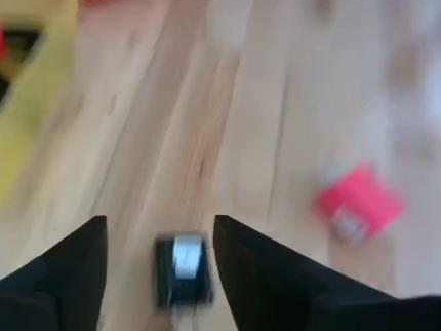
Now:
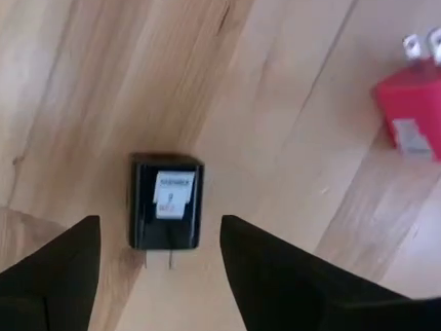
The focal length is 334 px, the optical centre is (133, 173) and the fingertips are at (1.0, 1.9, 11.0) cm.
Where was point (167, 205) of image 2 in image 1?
[183, 267]
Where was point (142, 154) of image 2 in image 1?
[162, 236]
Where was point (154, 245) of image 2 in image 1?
[177, 296]
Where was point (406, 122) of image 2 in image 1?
[340, 211]
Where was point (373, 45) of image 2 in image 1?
[300, 175]
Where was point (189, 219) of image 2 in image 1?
[201, 278]
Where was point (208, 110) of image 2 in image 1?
[203, 221]
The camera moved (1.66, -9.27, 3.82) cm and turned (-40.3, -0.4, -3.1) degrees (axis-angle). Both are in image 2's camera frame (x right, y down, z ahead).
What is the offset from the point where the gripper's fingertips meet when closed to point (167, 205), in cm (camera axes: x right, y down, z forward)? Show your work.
In image 1: (183, 267)
Lens distortion: small
Without the rotation = (183, 267) rotated by (40.3, 0.4, 3.1) degrees = (190, 23)
Disparity in y = 23 - 205 = -182 px
Pixels from centre = 23 - 173 = -150 px
Depth = (focal length * move down - pixels from centre * move ahead) / disparity = (334 * (-9.27) - (-150) * 3.82) / (-182) = (-3096.18 - (-573)) / (-182) = -2523.18 / (-182) = 13.9 cm
Right of the camera = (x - centre x) * depth / focal length = (167 - 133) * 13.9 / 334 = 1.4 cm
Down from the camera = (y - centre y) * depth / focal length = (205 - 173) * 13.9 / 334 = 1.3 cm
From the fingertips = (right, down, depth) - fingertips = (1.4, 1.3, 13.9) - (1.0, 1.9, 11.0) = (0.4, -0.6, 2.9) cm
Between the fingers? no
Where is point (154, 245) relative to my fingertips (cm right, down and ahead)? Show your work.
In image 1: (177, 296)
Lens distortion: small
Without the rotation = (177, 296) rotated by (40.3, 0.4, 3.1) degrees = (179, 53)
Disparity in y = 53 - 245 = -192 px
Pixels from centre = 53 - 173 = -120 px
Depth = (focal length * move down - pixels from centre * move ahead) / disparity = (334 * (-9.27) - (-120) * 3.82) / (-192) = (-3096.18 - (-458.4)) / (-192) = -2637.78 / (-192) = 13.7 cm
Right of the camera = (x - centre x) * depth / focal length = (154 - 133) * 13.7 / 334 = 0.9 cm
Down from the camera = (y - centre y) * depth / focal length = (245 - 173) * 13.7 / 334 = 3.0 cm
From the fingertips = (right, down, depth) - fingertips = (0.9, 3.0, 13.7) - (1.0, 1.9, 11.0) = (-0.1, 1.1, 2.7) cm
Between the fingers? no
